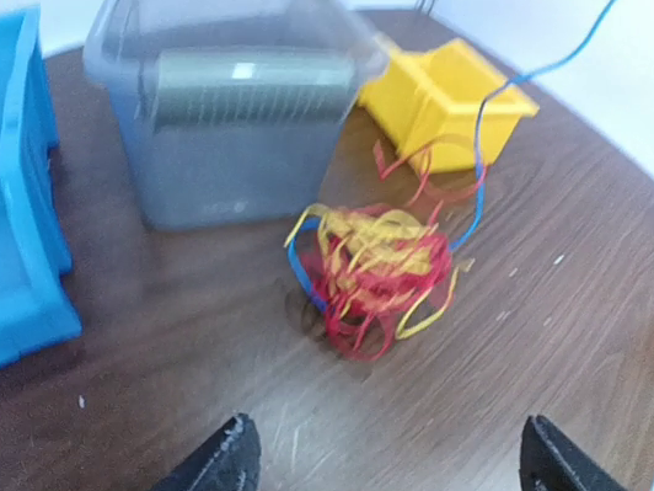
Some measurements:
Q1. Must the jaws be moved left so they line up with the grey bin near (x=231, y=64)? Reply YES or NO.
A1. YES

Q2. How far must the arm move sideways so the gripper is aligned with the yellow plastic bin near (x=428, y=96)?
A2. right by 3.2 centimeters

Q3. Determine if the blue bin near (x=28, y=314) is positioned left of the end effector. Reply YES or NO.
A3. YES

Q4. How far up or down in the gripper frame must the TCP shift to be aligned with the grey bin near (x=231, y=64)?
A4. up by 8.4 centimeters

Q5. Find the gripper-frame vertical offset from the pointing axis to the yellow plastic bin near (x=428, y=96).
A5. up by 4.8 centimeters

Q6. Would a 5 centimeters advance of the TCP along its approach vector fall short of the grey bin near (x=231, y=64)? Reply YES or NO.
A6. YES

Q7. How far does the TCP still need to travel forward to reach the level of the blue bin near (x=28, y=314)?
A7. 4.6 centimeters

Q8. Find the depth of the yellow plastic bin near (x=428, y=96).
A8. 33.2 centimeters

